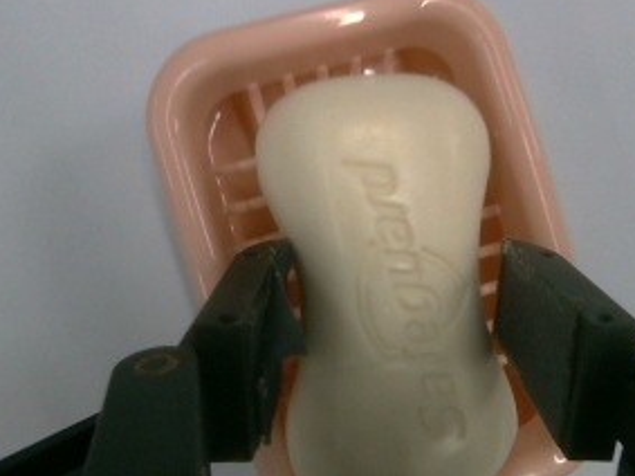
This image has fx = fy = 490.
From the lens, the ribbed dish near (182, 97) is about 0.108 m away.
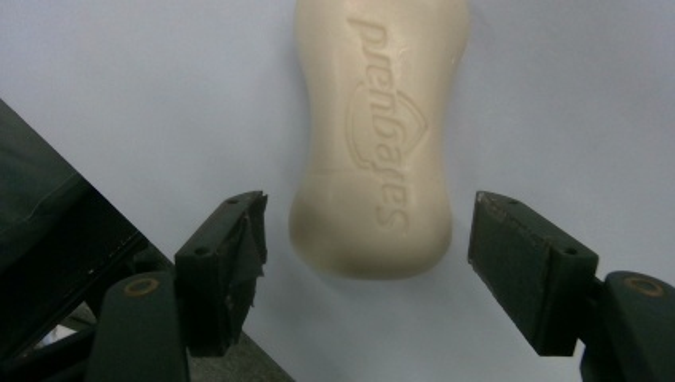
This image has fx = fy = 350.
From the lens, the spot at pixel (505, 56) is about 0.123 m away.
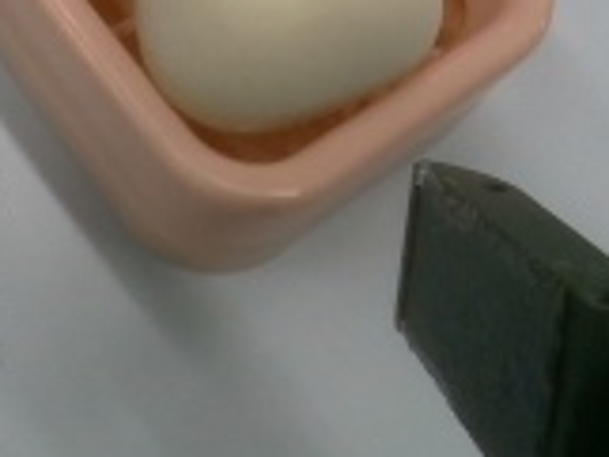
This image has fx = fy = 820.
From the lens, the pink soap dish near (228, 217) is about 0.128 m away.
